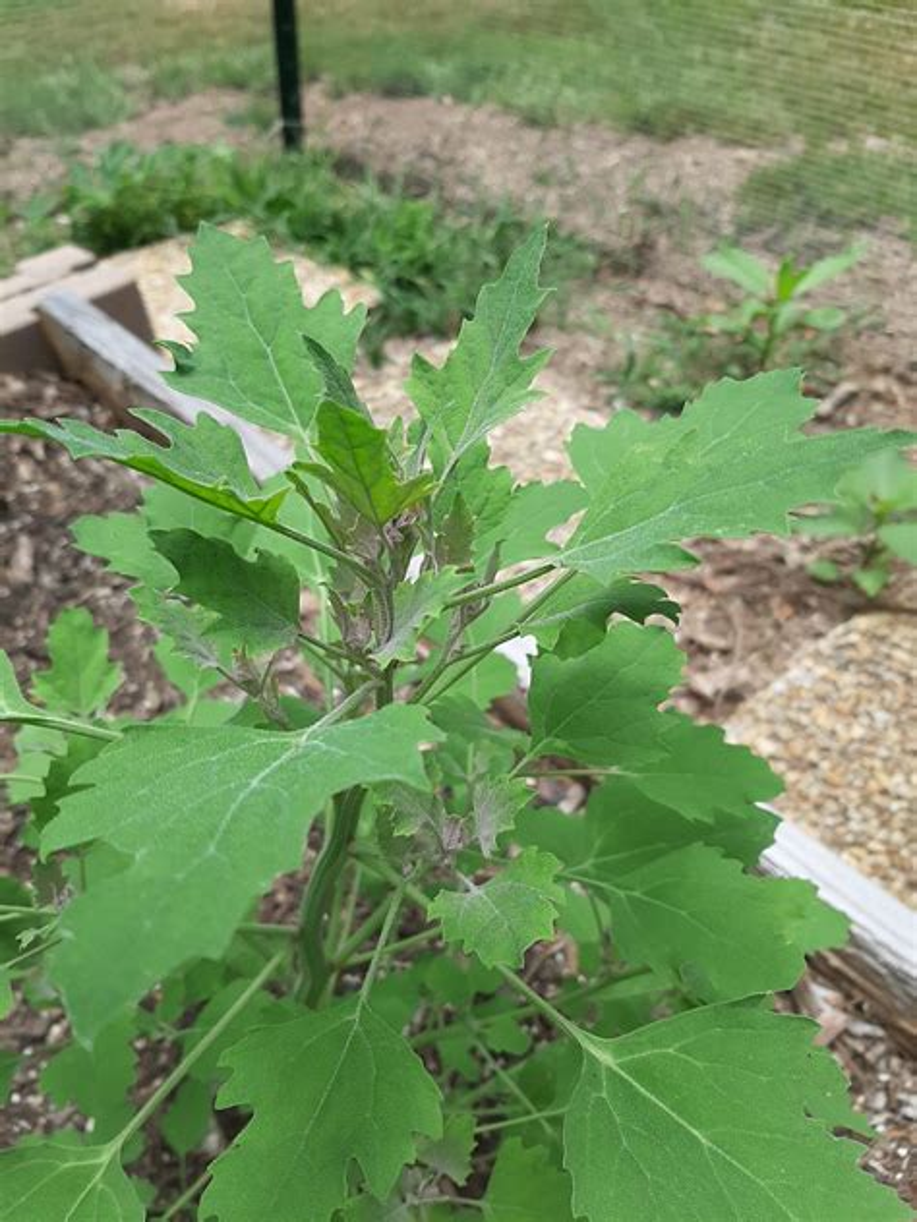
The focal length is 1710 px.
From the viewpoint of this photo, the wooden plank at <136, 374> is 5.8 feet away.
From one end to the other, the background plant at <738, 331> is roughly 1.0 feet.
